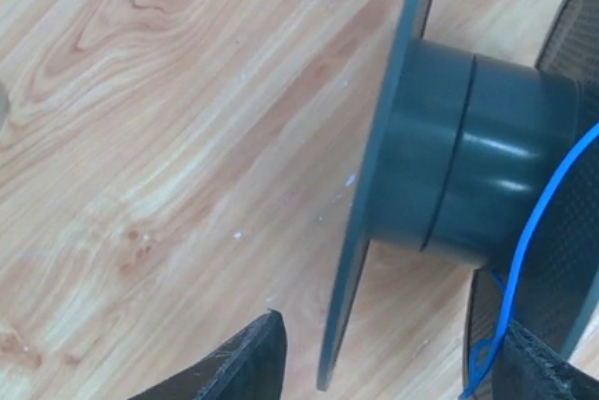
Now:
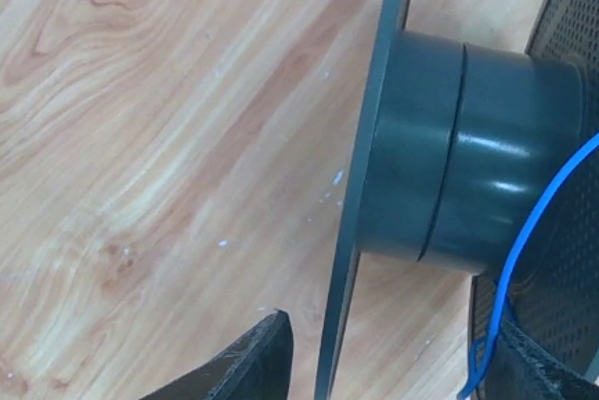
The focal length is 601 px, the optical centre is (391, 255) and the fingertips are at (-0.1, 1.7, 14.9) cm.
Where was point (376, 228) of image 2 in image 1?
[382, 214]
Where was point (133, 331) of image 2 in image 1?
[146, 314]
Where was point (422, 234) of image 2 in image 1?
[425, 224]
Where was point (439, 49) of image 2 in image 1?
[451, 57]
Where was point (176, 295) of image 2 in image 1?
[189, 282]
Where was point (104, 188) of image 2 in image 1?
[129, 177]
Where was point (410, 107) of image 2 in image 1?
[420, 106]
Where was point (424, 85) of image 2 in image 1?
[434, 87]
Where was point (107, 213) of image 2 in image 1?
[130, 201]
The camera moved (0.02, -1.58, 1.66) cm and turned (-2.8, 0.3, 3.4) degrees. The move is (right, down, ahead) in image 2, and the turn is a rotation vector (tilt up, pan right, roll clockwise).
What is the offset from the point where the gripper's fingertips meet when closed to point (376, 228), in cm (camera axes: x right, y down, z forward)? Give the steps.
Match in image 1: (382, 214)
Lens distortion: small
With the camera's turn undone = (382, 214) rotated by (2.8, -0.3, -3.4) degrees = (376, 185)
Parallax in y = 185 - 228 = -43 px
Pixels from centre = 185 - 255 = -70 px
Depth = (focal length · move down - pixels from centre · move ahead) / parallax = (601 · (-1.58) - (-70) · 1.66) / (-43) = (-949.58 - (-116.2)) / (-43) = -833.38 / (-43) = 19.4 cm
Right of the camera = (x - centre x) · depth / focal length = (376 - 391) · 19.4 / 601 = -0.5 cm
Down from the camera = (y - centre y) · depth / focal length = (228 - 255) · 19.4 / 601 = -0.9 cm
Offset = (right, down, depth) - fingertips = (-0.5, -0.9, 19.4) - (-0.1, 1.7, 14.9) = (-0.4, -2.6, 4.5) cm
Between the fingers? no
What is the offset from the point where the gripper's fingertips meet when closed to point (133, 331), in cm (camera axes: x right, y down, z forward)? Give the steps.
Match in image 1: (146, 314)
Lens distortion: small
With the camera's turn undone = (146, 314) rotated by (2.8, -0.3, -3.4) degrees = (146, 299)
Parallax in y = 299 - 331 = -32 px
Pixels from centre = 299 - 255 = 44 px
Depth = (focal length · move down - pixels from centre · move ahead) / parallax = (601 · (-1.58) - 44 · 1.66) / (-32) = (-949.58 - 73.04) / (-32) = -1022.62 / (-32) = 32.0 cm
Right of the camera = (x - centre x) · depth / focal length = (133 - 391) · 32.0 / 601 = -13.7 cm
Down from the camera = (y - centre y) · depth / focal length = (331 - 255) · 32.0 / 601 = 4.0 cm
Offset = (right, down, depth) - fingertips = (-13.7, 4.0, 32.0) - (-0.1, 1.7, 14.9) = (-13.6, 2.3, 17.1) cm
Between the fingers? no
